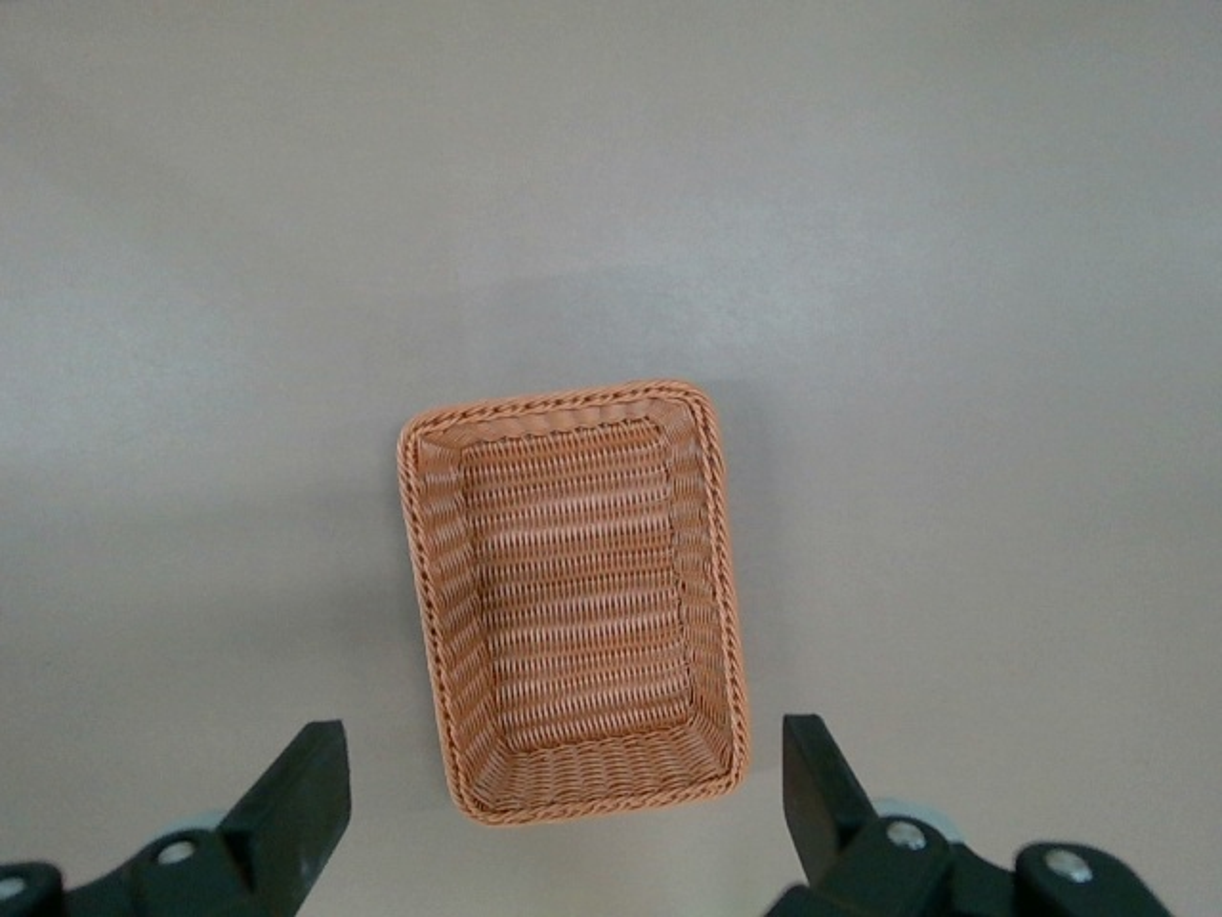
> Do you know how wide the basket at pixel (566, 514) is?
~24.2 cm.
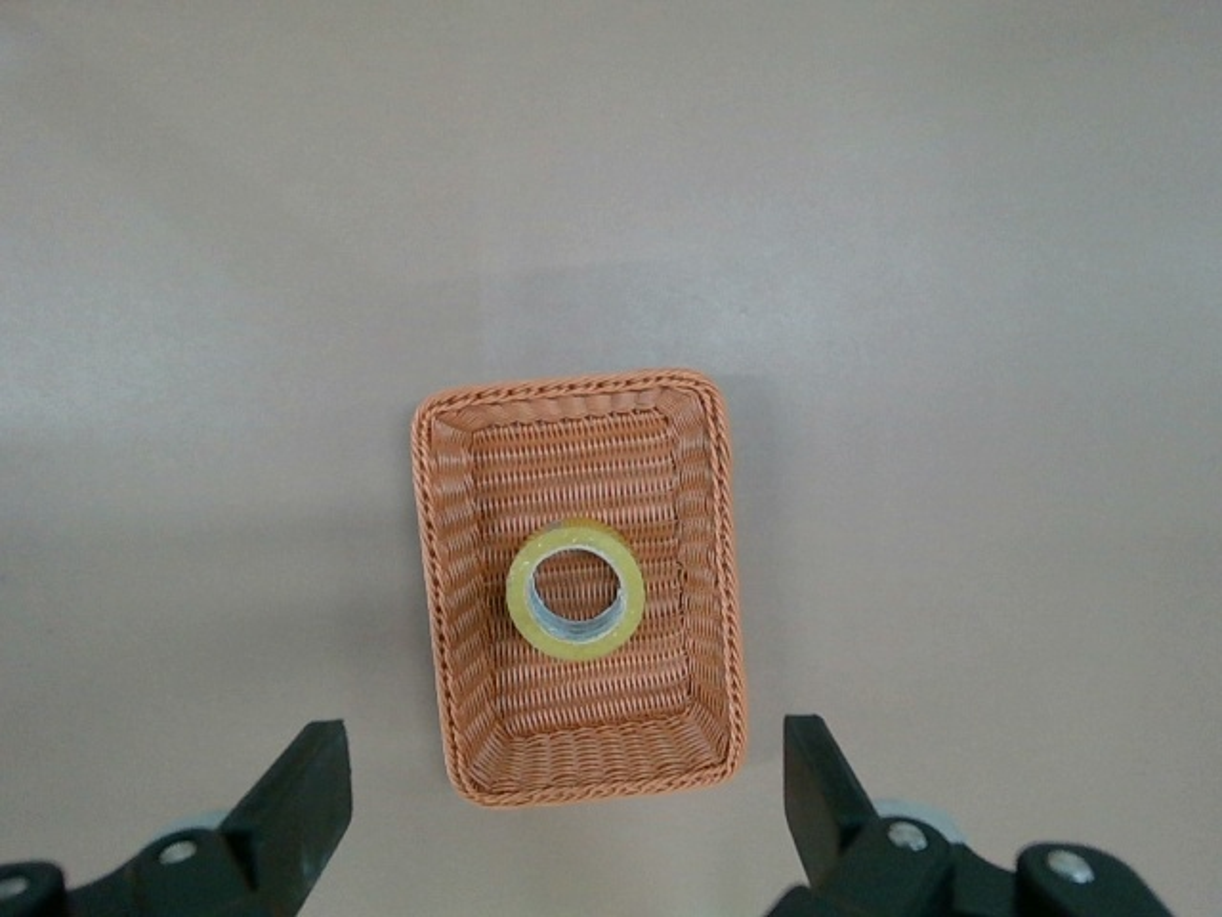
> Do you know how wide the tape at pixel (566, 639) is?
~11.0 cm.
